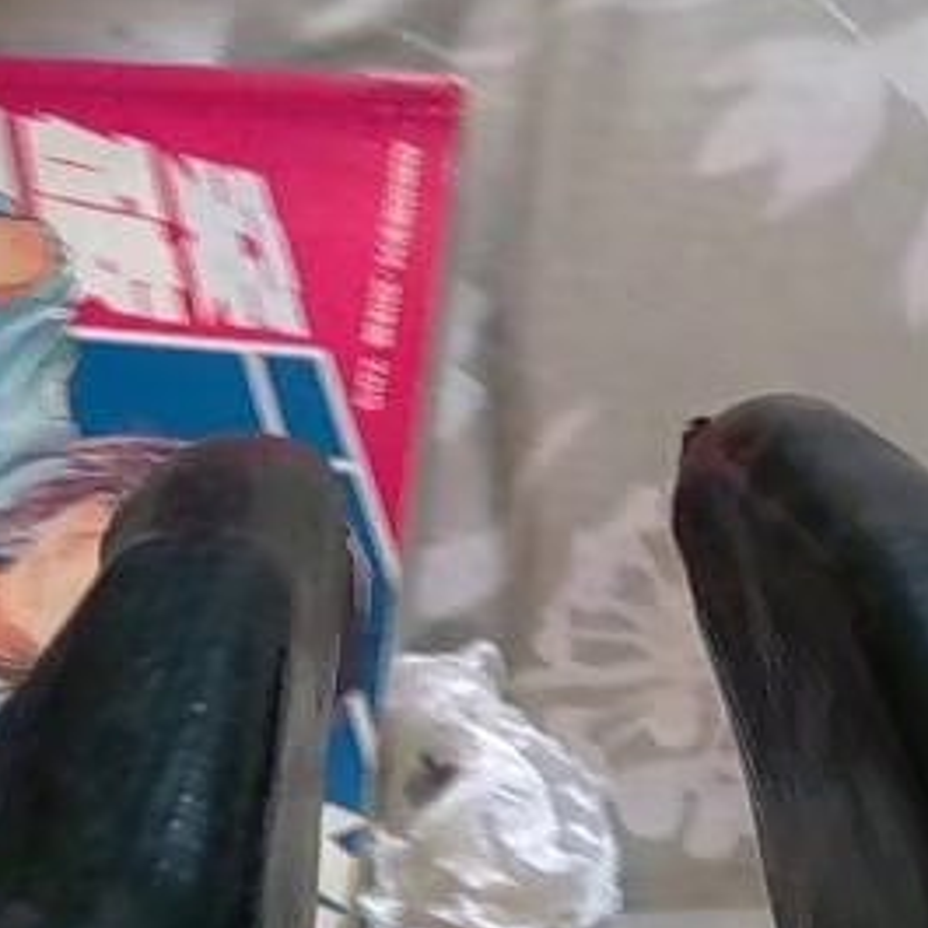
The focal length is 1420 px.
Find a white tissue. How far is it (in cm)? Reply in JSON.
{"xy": [495, 842], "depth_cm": 17.9}
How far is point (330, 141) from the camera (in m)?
0.23
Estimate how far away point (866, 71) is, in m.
0.26
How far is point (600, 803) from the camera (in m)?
0.19
